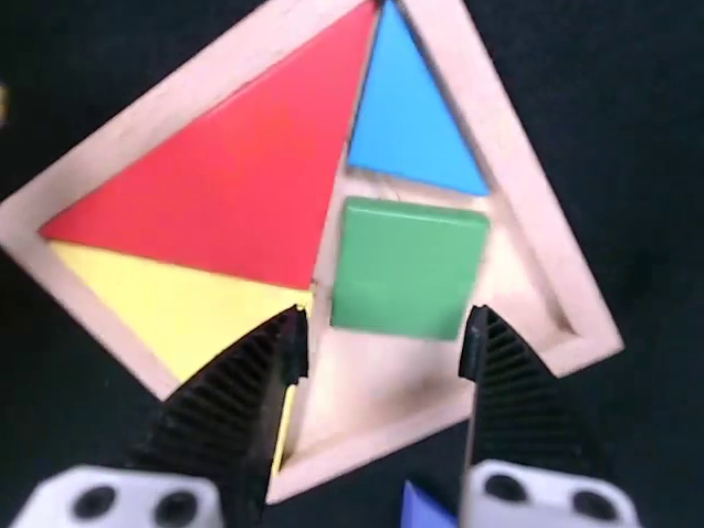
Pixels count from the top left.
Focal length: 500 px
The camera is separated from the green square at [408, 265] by fourteen centimetres.
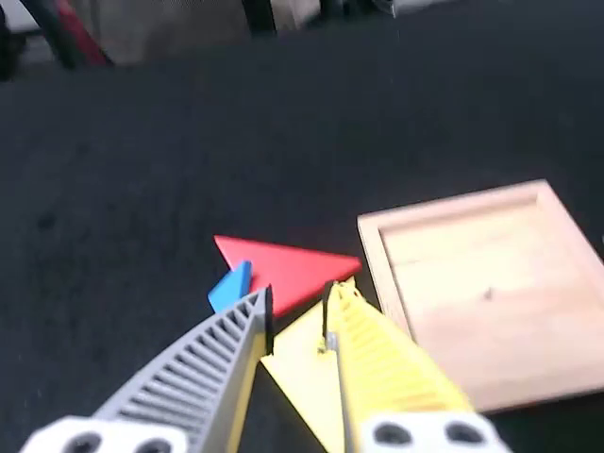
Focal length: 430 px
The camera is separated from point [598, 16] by thirty-five centimetres.
